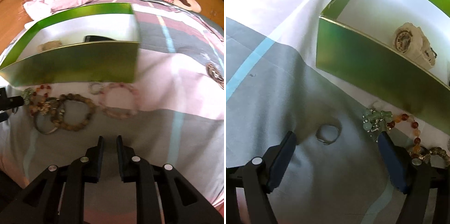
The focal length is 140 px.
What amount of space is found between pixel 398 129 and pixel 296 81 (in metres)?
0.117

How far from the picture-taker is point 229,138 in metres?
0.112

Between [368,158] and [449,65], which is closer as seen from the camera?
[368,158]

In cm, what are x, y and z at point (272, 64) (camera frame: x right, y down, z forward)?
(-6.8, -4.8, 13.0)

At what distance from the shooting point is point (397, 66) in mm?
82

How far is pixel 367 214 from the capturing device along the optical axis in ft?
0.409

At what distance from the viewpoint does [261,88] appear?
0.411 feet

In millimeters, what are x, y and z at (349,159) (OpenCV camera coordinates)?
(11, 46, 131)

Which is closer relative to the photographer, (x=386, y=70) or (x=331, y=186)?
(x=386, y=70)

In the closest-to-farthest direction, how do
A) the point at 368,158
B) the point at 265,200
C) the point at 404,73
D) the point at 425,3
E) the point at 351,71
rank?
the point at 265,200
the point at 404,73
the point at 351,71
the point at 368,158
the point at 425,3

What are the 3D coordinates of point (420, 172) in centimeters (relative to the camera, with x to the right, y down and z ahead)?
(4.6, 3.5, 6.6)

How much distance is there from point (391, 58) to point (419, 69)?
0.76 inches

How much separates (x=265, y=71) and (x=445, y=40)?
30.4 centimetres

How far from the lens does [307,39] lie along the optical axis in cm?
13.8

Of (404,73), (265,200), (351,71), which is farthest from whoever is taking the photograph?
(351,71)

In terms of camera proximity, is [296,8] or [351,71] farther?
[296,8]

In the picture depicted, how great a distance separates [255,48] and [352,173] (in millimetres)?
170

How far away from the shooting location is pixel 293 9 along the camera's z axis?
144mm

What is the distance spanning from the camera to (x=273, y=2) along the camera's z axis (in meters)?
0.141

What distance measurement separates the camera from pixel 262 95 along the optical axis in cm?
12.5

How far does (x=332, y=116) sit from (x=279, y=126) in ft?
0.167

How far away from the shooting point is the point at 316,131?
0.129 m

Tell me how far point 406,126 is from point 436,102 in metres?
0.053
